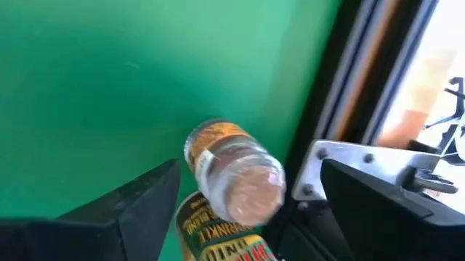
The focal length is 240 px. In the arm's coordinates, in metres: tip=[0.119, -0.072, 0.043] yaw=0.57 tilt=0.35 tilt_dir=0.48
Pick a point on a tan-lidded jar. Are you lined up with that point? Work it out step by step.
Tan-lidded jar: pixel (236, 174)
Going straight down, the gripper lands at: (252, 166)
Gap right in the image ≈ -0.007 m
Gap up in the image ≈ -0.002 m
Image right, in the arm's axes = (cos(yaw), sin(yaw)) = (cos(0.57), sin(0.57)) = (0.842, 0.540)
Image up, in the arm's axes = (-sin(yaw), cos(yaw)) = (-0.540, 0.842)
Move = gap right × image right + gap up × image up = -0.007 × (0.842, 0.540) + (-0.002) × (-0.540, 0.842) = (-0.005, -0.005) m
Goal = tip + move = (0.119, -0.072) + (-0.005, -0.005) = (0.114, -0.077) m
Length of the move = √((-0.005)² + (-0.005)²) = 0.007 m
Lined up (within 0.02 m)? 0.007 < 0.02, so yes
